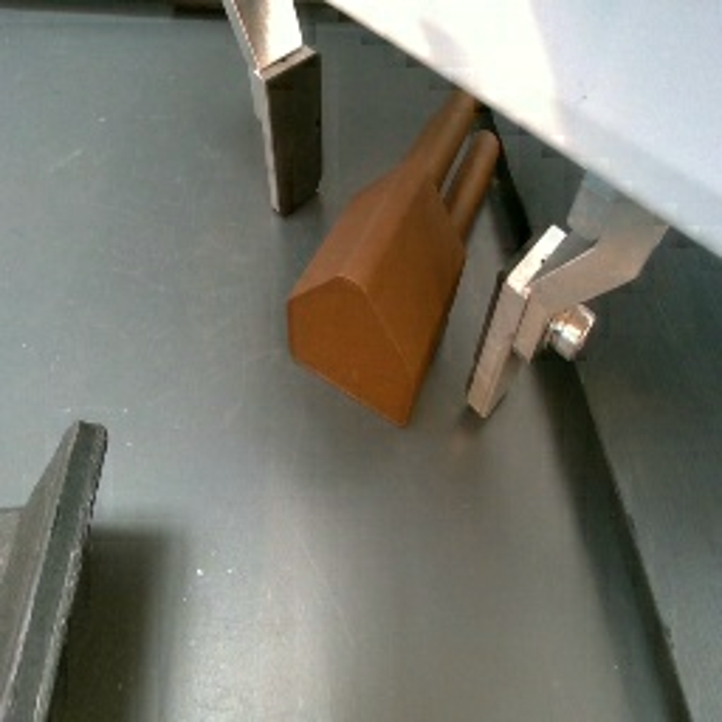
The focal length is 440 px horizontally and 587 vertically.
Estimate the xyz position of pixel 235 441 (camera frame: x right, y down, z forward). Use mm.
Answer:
(-33, 16, 126)

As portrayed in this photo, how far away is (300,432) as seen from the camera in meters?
0.128

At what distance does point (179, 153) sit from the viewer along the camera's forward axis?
0.181 meters

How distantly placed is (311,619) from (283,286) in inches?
3.24

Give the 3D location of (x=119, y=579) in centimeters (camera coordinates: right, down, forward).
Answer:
(-5.7, 4.0, 10.7)

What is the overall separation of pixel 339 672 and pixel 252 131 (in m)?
0.162

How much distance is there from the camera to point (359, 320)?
11.1 cm

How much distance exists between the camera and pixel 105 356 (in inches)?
5.34

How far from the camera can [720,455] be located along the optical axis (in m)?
0.101

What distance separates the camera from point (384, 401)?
0.124m

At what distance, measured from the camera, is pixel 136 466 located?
12.0cm

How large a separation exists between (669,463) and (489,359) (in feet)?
0.154

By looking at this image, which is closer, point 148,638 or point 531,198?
point 148,638

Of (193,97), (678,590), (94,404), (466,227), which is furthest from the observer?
(193,97)

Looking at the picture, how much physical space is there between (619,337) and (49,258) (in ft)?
0.606

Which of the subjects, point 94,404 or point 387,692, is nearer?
point 387,692

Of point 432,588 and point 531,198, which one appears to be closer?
point 432,588

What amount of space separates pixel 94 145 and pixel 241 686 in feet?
0.553

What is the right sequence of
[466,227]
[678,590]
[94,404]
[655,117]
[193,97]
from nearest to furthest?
[655,117]
[678,590]
[94,404]
[466,227]
[193,97]

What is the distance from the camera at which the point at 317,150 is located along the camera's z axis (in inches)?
6.66

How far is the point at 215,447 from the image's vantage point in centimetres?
12.4

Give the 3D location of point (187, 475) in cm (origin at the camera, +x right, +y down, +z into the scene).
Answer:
(-4.5, 2.3, 12.0)
